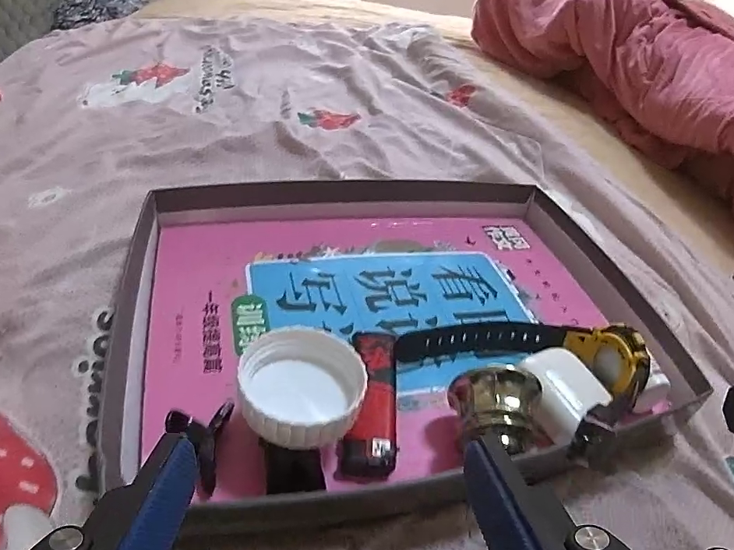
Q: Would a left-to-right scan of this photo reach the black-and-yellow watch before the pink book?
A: no
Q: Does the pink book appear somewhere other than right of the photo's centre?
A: yes
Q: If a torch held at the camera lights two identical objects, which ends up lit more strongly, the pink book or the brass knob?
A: the brass knob
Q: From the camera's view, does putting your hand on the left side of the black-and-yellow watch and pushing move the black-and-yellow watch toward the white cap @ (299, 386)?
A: no
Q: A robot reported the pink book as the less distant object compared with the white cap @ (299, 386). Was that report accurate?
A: no
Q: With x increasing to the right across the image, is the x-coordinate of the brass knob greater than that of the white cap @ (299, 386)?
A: yes
